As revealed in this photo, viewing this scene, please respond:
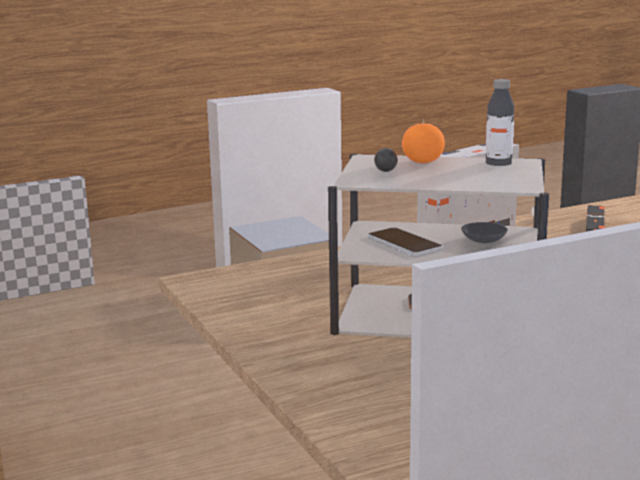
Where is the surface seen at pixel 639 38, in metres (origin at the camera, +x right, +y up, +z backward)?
(2.208, 1.392, -6.897)

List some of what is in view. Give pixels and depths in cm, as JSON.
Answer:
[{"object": "ball", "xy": [385, 159], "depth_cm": 185.3}, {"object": "phone", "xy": [405, 241], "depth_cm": 190.1}]

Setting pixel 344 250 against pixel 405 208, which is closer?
pixel 344 250

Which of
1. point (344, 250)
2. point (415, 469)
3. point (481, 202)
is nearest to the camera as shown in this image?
point (415, 469)

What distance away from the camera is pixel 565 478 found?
50.45 inches

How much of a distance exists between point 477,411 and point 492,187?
2.165ft

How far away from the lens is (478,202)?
2347 mm

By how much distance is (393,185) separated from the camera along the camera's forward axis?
178.8 cm

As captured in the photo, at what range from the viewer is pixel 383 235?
6.359 feet

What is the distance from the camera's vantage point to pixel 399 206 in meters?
5.363

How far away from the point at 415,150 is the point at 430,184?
133mm

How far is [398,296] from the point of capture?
2.033 metres

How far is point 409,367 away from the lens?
1731mm

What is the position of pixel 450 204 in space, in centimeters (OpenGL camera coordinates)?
(29.9, 8.1, -228.8)

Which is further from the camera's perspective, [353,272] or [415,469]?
[353,272]

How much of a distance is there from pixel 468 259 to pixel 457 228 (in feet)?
2.906

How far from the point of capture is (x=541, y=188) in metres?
1.750

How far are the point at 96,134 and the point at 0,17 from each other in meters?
0.739
